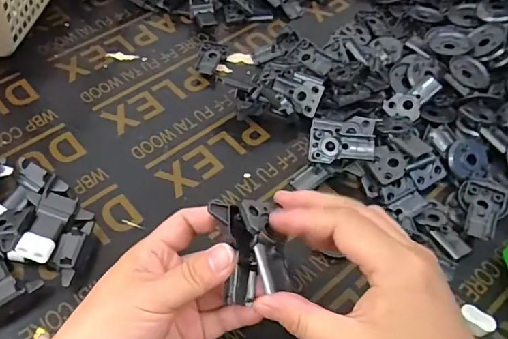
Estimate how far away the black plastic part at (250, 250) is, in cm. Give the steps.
Edge pixels: (230, 204), (250, 305)
Actual size ≈ 6.4 cm
Apparent size = √((250 - 230)² + (305 - 204)²) = 103 px
Focal length ≈ 450 px
Depth = focal length × actual size / apparent size = 450 × 6.4 / 103 = 28.0 cm
